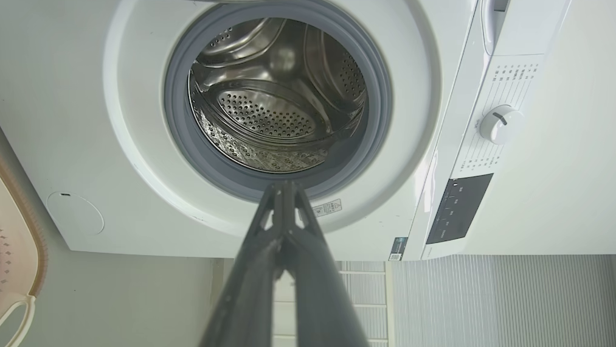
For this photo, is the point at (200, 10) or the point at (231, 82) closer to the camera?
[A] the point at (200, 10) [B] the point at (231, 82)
[A]
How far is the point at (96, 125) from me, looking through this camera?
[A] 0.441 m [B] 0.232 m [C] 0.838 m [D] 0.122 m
[A]
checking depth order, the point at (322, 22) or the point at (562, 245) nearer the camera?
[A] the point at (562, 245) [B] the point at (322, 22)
[B]
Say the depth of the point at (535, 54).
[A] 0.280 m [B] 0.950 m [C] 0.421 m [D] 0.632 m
[C]
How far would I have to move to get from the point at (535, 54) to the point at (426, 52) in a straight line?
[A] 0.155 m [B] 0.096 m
[A]
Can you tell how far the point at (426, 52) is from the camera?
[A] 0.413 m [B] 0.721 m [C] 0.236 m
[A]
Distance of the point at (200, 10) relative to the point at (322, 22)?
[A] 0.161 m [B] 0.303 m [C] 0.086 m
[A]
